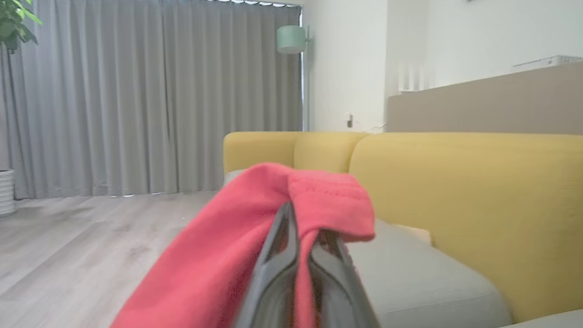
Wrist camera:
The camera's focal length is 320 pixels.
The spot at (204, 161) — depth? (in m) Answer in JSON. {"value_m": 3.64}
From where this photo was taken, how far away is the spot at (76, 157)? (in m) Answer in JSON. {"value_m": 3.35}
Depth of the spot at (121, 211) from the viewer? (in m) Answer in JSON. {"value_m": 2.77}
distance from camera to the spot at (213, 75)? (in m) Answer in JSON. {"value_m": 3.60}
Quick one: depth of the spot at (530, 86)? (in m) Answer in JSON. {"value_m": 1.03}
